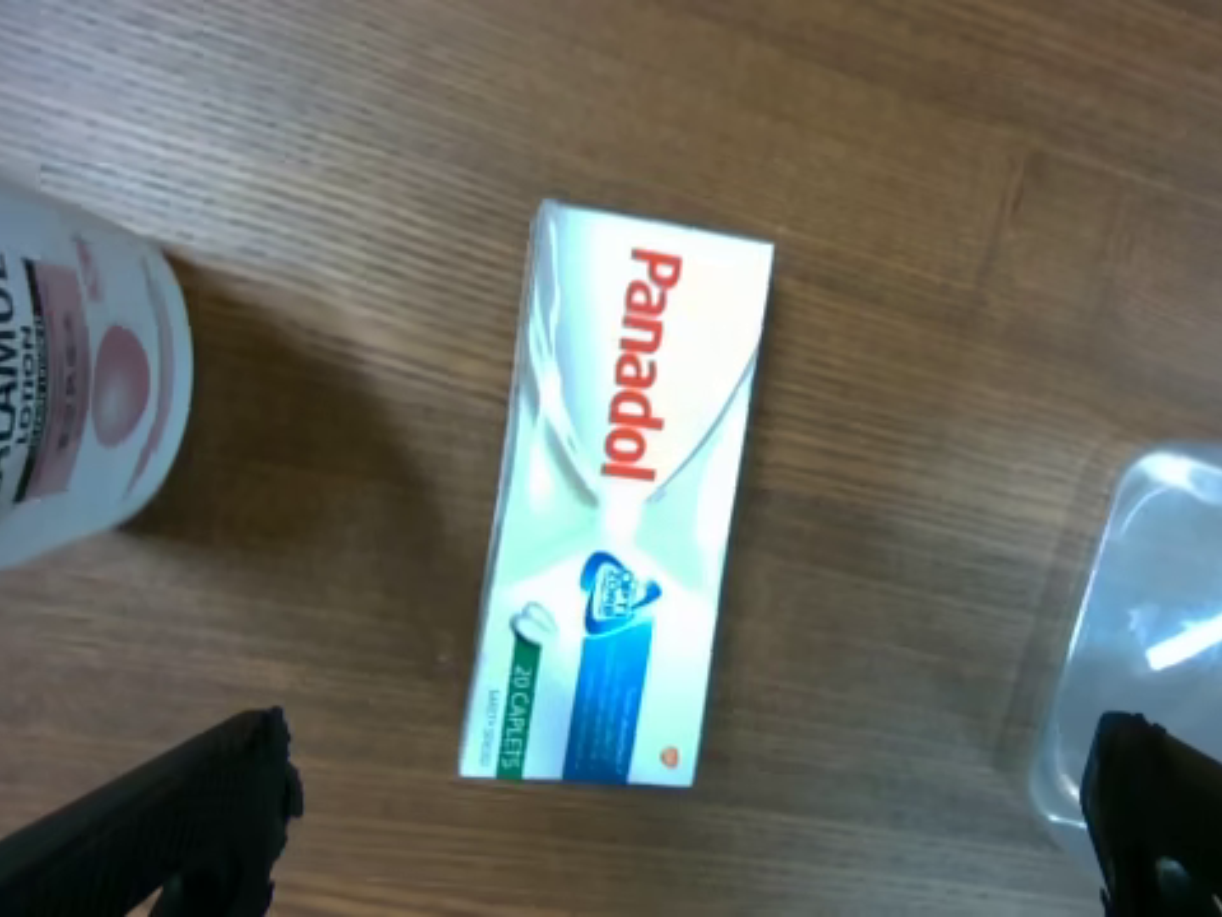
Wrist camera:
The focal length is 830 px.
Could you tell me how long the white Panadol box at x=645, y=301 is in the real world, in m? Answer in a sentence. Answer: At its longest, the white Panadol box at x=645, y=301 measures roughly 0.118 metres.
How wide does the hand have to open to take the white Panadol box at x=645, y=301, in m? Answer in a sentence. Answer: The white Panadol box at x=645, y=301 has a width of 0.048 metres.
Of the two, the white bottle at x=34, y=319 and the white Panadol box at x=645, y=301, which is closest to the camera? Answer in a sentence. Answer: Of the white Panadol box at x=645, y=301 and the white bottle at x=34, y=319, the one nearer the lens is the white bottle.
